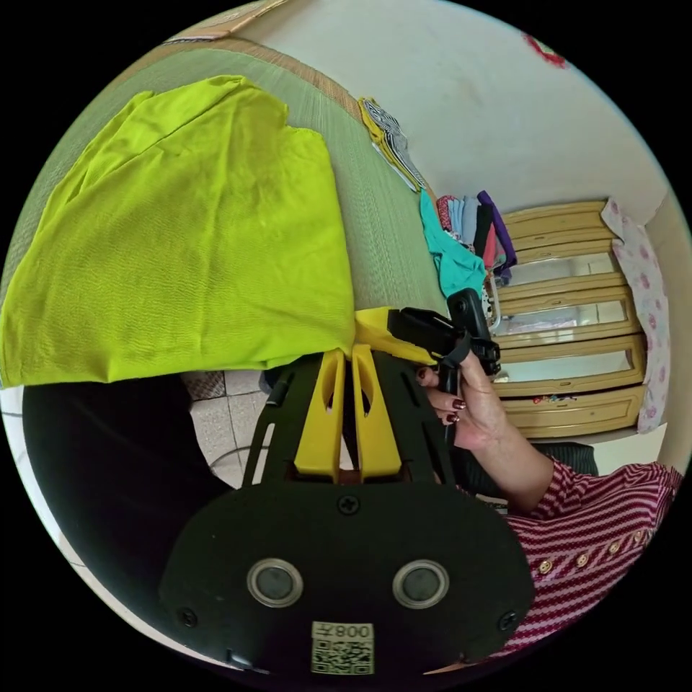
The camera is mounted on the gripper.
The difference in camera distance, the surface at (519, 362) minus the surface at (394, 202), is 90.7 cm.
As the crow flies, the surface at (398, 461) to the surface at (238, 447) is 86.0 cm.
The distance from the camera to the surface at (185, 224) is 9.6 cm.
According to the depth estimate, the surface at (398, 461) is 6.3 cm from the camera.
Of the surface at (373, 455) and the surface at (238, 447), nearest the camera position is the surface at (373, 455).
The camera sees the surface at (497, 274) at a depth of 137.0 cm.
